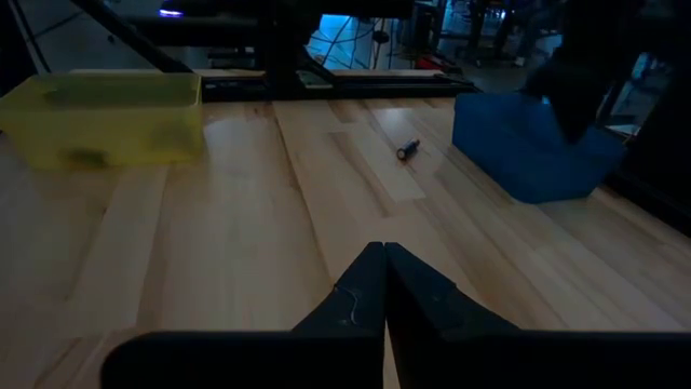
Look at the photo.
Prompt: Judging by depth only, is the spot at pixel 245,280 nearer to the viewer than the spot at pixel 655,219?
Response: yes

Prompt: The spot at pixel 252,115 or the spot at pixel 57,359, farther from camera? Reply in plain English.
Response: I think the spot at pixel 252,115.

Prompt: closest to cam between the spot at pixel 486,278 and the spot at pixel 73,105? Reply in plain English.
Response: The spot at pixel 486,278 is in front.

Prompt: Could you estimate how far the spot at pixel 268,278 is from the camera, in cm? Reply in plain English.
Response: Looks like 27.3 centimetres.

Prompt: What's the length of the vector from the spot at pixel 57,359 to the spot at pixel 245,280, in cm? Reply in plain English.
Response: Around 11.8 centimetres.

